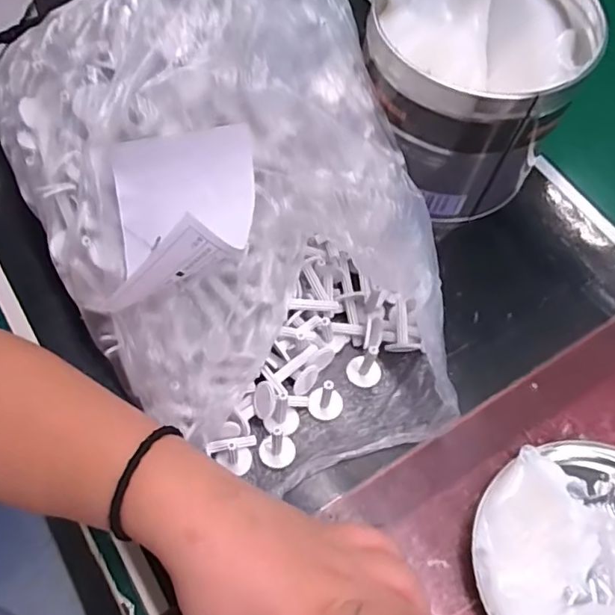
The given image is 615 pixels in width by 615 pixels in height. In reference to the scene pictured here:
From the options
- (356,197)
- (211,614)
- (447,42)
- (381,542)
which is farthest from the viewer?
(447,42)

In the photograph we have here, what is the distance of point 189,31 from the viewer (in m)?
0.298

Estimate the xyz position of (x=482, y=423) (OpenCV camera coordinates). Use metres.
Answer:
(0.100, 0.068, 0.323)

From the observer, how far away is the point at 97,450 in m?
0.246

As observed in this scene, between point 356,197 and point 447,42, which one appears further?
point 447,42

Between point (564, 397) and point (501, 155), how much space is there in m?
0.146

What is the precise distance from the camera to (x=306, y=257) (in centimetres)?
33.1

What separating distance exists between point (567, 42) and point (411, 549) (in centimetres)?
31.2

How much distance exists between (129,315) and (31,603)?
26.3 centimetres

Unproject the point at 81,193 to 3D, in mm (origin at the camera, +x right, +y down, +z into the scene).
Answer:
(-125, -61, 301)

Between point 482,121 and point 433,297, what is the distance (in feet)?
0.343

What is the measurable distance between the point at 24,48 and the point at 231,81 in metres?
0.146

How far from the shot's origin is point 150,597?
10.30 inches

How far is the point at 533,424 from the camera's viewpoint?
32.7cm

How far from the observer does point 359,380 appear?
331mm

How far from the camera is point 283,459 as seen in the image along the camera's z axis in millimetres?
301

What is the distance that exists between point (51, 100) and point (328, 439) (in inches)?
9.57

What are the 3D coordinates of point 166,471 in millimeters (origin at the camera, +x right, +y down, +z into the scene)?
(-62, 72, 231)

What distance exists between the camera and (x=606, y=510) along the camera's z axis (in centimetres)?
30.8

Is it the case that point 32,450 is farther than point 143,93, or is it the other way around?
point 143,93

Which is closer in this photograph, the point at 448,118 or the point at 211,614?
the point at 211,614

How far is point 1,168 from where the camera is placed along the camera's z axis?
388 mm

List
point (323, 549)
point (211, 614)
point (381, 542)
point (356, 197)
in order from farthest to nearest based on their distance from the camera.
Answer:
1. point (356, 197)
2. point (381, 542)
3. point (323, 549)
4. point (211, 614)
